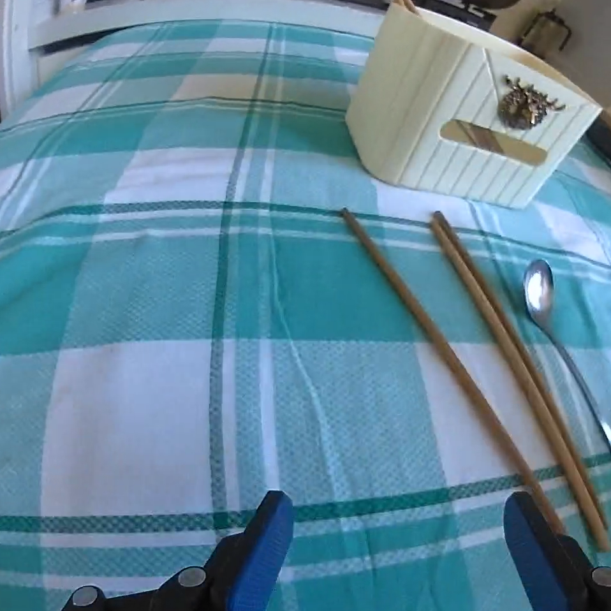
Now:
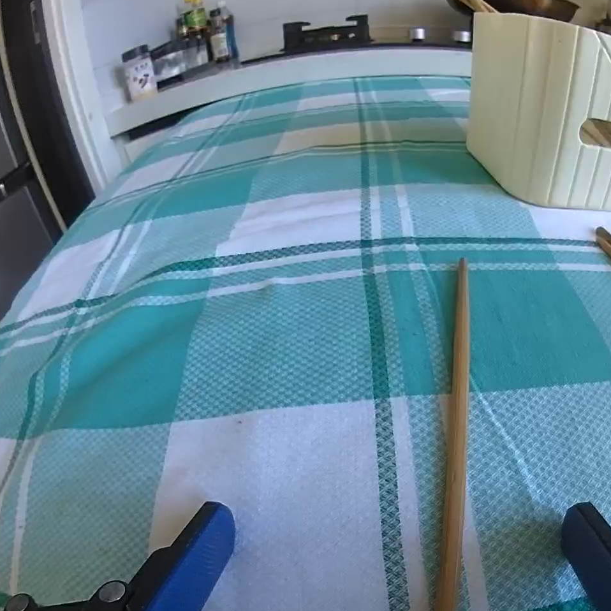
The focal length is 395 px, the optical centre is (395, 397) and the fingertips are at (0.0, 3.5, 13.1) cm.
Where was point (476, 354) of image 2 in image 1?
[295, 310]
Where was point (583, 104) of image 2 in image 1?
[451, 106]
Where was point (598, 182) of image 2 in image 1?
[449, 171]
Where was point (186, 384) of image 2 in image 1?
[72, 318]
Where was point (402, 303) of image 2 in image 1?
[246, 262]
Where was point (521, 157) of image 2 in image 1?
[383, 141]
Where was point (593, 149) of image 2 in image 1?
[450, 144]
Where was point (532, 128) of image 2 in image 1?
[397, 119]
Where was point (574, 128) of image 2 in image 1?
[436, 125]
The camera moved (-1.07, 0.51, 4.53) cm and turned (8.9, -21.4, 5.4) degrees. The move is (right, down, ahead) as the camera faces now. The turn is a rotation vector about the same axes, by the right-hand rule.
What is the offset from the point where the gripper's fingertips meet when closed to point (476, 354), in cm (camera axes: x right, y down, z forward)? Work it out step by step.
Match in image 1: (295, 310)
Lens distortion: too large to triangulate
Depth ≈ 14.6 cm
Right of the camera = (x − centre x) × depth / focal length = (476 − 395) × 14.6 / 395 = 3.0 cm
Down from the camera = (y − centre y) × depth / focal length = (354 − 397) × 14.6 / 395 = -1.6 cm
Offset = (right, down, depth) − fingertips = (3.0, -1.6, 14.6) − (0.0, 3.5, 13.1) = (3.0, -5.1, 1.5) cm
Between the fingers? no
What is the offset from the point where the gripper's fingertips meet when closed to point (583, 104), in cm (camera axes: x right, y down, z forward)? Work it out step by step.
Match in image 1: (451, 106)
Lens distortion: too large to triangulate
Depth ≈ 15.7 cm
Right of the camera ≈ 10.5 cm
Down from the camera ≈ -16.5 cm
Offset = (right, down, depth) − fingertips = (10.5, -16.5, 15.7) − (0.0, 3.5, 13.1) = (10.5, -20.0, 2.6) cm
Between the fingers? no
